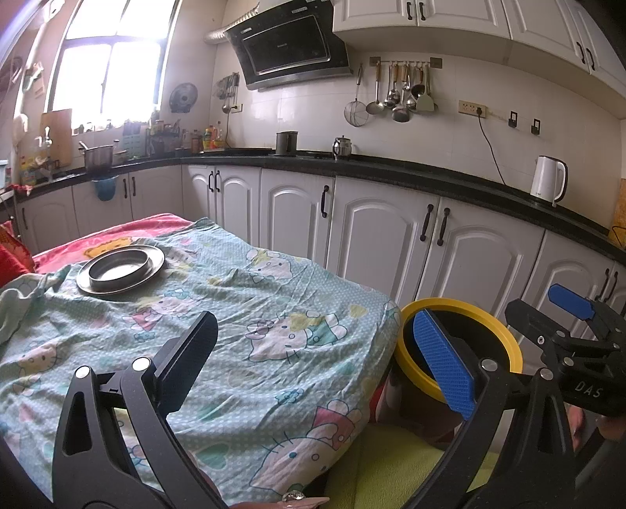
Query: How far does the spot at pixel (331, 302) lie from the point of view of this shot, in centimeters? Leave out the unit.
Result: 36.8
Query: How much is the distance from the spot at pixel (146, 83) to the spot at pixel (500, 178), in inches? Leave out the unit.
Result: 104.6
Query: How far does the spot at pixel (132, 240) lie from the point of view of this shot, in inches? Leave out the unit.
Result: 20.0
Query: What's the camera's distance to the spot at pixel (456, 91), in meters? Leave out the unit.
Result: 0.913
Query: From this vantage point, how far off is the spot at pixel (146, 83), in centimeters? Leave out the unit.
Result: 132.8
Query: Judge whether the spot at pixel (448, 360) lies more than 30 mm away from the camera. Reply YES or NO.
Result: YES
